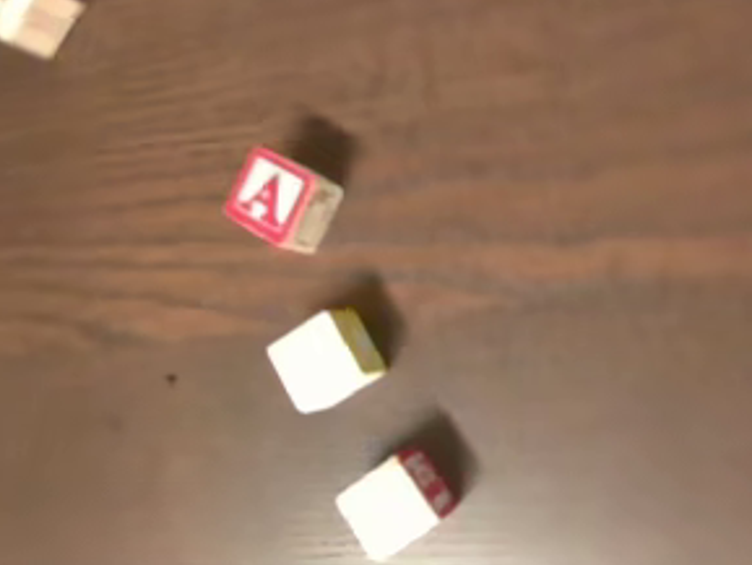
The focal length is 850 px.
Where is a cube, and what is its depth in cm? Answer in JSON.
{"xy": [282, 204], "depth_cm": 32.7}
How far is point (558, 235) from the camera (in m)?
0.33
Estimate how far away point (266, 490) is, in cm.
36.9
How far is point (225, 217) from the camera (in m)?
0.37
